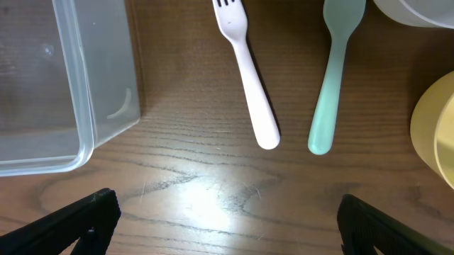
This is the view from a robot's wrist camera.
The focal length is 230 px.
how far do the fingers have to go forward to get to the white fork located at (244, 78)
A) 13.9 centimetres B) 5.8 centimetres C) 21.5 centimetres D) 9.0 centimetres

A

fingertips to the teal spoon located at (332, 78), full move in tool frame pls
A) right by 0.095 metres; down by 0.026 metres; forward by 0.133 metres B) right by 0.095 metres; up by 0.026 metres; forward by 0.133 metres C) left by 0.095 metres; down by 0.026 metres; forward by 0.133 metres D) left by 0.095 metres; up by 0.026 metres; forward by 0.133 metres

B

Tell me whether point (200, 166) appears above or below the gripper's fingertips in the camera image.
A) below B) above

B

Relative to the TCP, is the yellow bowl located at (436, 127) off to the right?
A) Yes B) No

A

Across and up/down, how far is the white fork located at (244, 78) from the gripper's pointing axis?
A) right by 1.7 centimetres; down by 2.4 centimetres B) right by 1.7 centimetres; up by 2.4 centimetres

B

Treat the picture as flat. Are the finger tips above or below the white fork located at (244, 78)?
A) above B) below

B

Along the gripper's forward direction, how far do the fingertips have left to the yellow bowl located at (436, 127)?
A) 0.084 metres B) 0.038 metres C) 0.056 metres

A

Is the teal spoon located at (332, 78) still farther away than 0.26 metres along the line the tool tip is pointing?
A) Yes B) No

B

